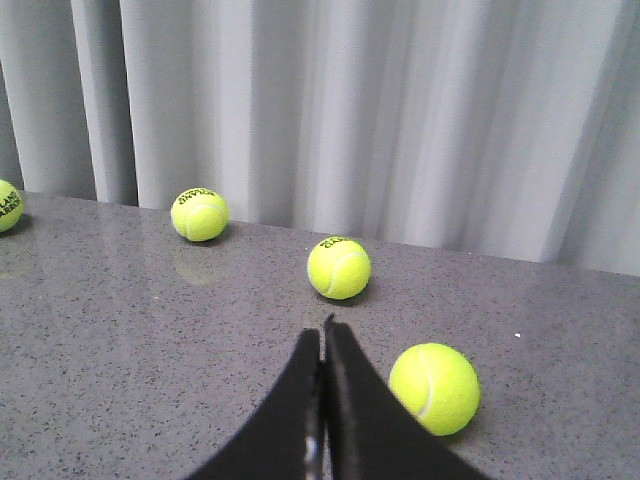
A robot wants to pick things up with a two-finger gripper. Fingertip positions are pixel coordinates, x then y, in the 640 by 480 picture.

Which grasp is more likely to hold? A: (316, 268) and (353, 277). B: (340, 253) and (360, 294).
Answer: B

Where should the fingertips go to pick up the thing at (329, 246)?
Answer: [[304, 257], [368, 288]]

